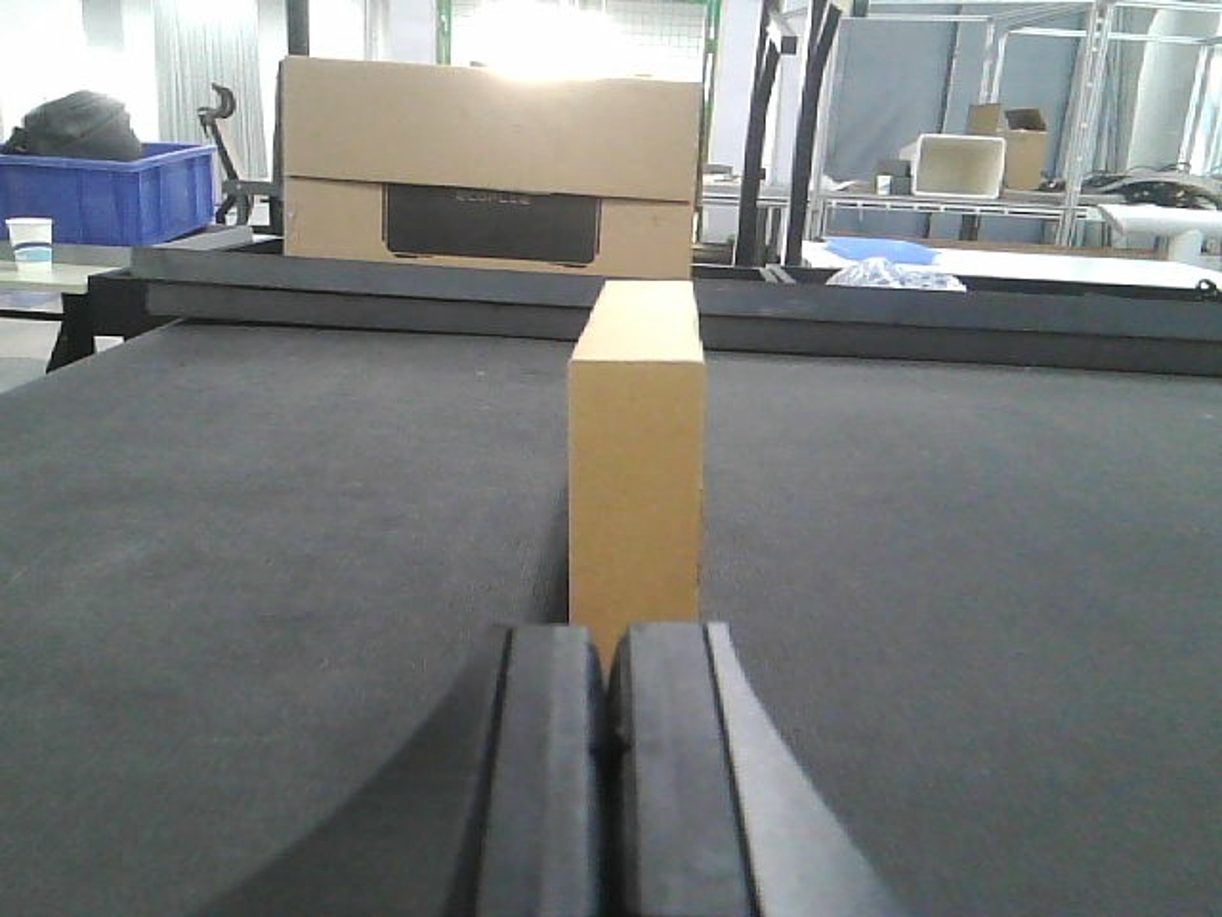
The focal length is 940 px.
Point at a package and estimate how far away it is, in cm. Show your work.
Pixel: (636, 461)
Opposite edges: (569, 474), (703, 474)
Size in pixels = 703 - 569 = 134 px
Actual size ≈ 5.2 cm
Depth = focal length * actual size / size in pixels = 940 * 5.2 / 134 = 36.5 cm
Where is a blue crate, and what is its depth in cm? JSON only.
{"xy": [117, 190], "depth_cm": 158.9}
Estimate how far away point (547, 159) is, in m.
1.030
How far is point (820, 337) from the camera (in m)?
1.064
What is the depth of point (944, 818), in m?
0.345
